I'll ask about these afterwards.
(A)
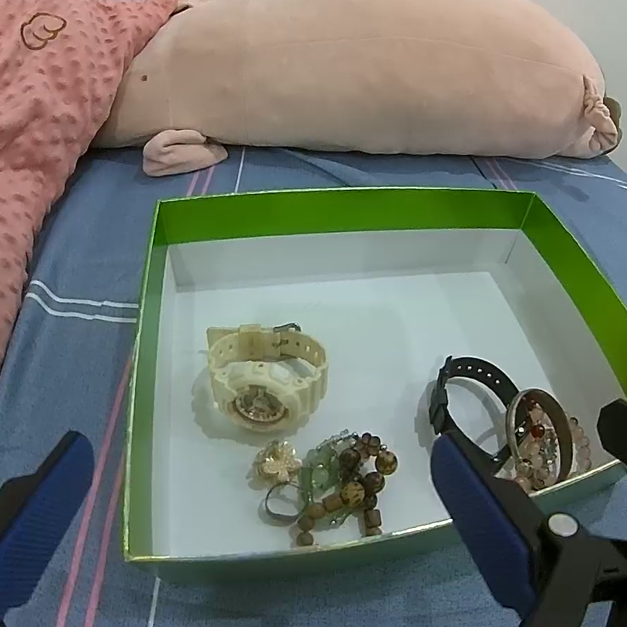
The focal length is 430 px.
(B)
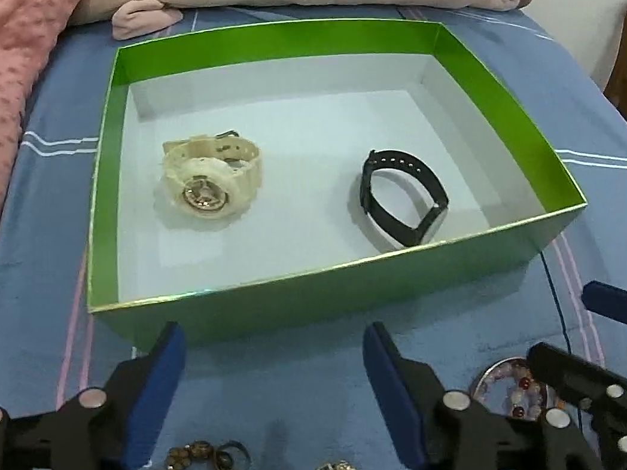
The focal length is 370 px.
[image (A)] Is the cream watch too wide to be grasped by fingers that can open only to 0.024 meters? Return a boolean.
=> true
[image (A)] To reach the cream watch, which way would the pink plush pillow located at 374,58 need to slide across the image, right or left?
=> left
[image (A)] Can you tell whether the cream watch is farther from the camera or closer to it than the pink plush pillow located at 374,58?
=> closer
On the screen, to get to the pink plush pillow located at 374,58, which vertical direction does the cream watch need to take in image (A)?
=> up
